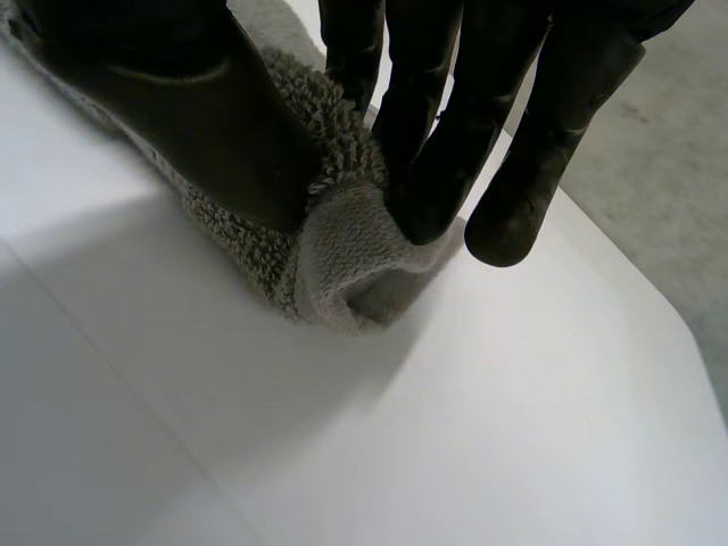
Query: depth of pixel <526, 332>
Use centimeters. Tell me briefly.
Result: Along the camera's viewing axis, pixel <526, 332> is 26.3 centimetres out.
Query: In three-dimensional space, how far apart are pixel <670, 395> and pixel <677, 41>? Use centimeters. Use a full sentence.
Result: The vector from pixel <670, 395> to pixel <677, 41> has a length of 35.0 centimetres.
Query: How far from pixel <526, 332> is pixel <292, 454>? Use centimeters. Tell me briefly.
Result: The Euclidean distance from pixel <292, 454> to pixel <526, 332> measures 17.5 centimetres.
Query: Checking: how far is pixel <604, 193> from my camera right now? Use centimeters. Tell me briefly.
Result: The z-distance from the camera to pixel <604, 193> is 52.6 centimetres.
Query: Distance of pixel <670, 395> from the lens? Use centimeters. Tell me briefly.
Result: The image puts pixel <670, 395> at a depth of 36.6 centimetres.
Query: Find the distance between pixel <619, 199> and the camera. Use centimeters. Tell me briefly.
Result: From the lens, pixel <619, 199> is about 52.1 centimetres away.
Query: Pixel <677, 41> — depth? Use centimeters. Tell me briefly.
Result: From the lens, pixel <677, 41> is about 44.8 centimetres away.
